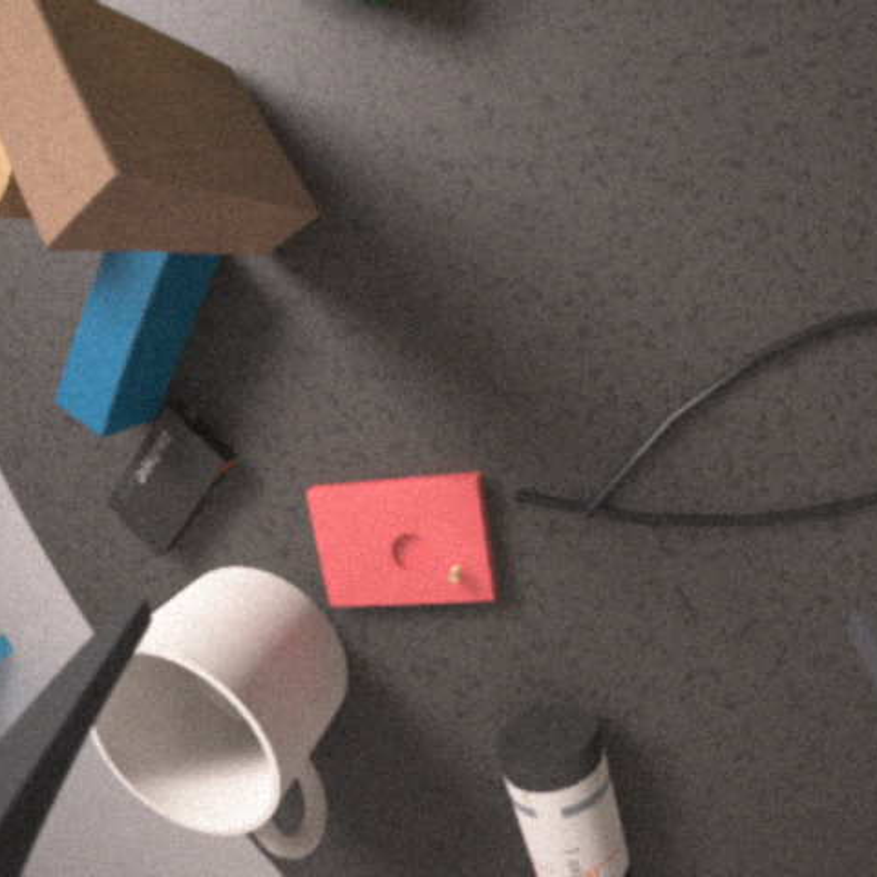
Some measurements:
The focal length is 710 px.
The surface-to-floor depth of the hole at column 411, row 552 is 0.3 centimeters.
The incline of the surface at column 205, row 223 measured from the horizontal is 90 degrees.
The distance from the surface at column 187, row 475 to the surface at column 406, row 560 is 10.1 centimeters.
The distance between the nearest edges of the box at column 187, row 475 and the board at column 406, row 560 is 3.6 centimeters.
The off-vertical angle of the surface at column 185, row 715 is 0 degrees.
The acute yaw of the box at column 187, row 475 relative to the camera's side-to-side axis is 49 degrees.
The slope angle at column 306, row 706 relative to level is 90 degrees.
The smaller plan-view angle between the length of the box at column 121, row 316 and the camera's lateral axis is 62 degrees.
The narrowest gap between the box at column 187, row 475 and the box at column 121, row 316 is 0.5 centimeters.
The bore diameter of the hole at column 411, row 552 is 1.6 centimeters.
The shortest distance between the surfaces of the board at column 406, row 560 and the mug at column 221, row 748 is 1.1 centimeters.
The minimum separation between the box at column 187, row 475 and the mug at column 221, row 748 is 1.9 centimeters.
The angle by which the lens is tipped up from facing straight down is 18 degrees.
